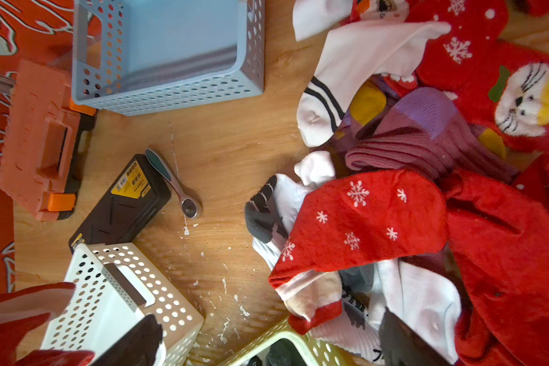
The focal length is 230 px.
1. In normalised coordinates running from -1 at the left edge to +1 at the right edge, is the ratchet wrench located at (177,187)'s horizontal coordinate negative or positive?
negative
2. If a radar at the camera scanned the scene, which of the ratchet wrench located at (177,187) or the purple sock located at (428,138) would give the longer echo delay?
the ratchet wrench
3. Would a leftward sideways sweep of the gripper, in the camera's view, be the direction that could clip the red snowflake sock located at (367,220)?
no
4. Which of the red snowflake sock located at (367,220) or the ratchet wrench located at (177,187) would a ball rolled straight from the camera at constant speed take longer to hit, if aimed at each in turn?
the ratchet wrench
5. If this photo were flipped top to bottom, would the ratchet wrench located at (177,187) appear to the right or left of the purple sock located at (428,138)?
left
